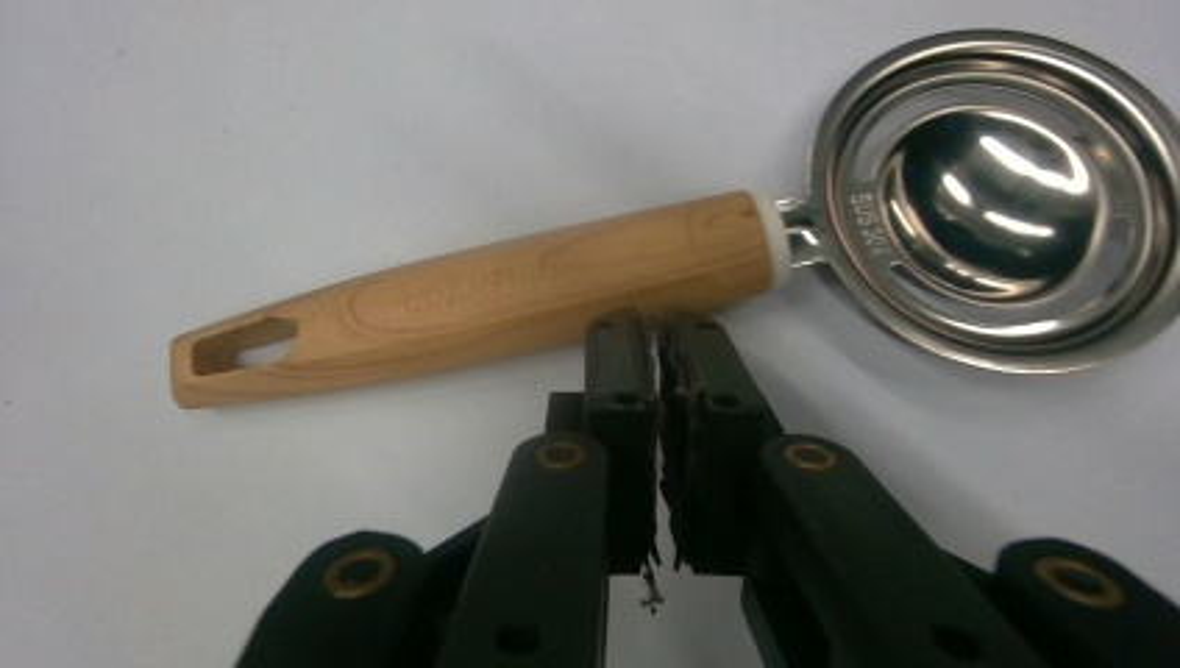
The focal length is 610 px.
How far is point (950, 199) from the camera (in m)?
0.122
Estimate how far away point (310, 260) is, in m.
0.136
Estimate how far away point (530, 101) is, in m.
0.145
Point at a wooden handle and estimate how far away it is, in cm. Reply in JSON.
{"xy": [488, 290], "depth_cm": 11.2}
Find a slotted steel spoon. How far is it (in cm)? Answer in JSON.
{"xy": [994, 196], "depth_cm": 12.2}
